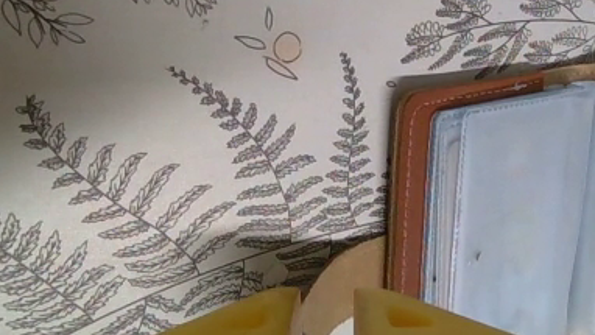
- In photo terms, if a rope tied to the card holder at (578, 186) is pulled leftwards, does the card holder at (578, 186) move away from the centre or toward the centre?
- toward the centre
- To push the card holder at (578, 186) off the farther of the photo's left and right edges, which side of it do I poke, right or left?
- right
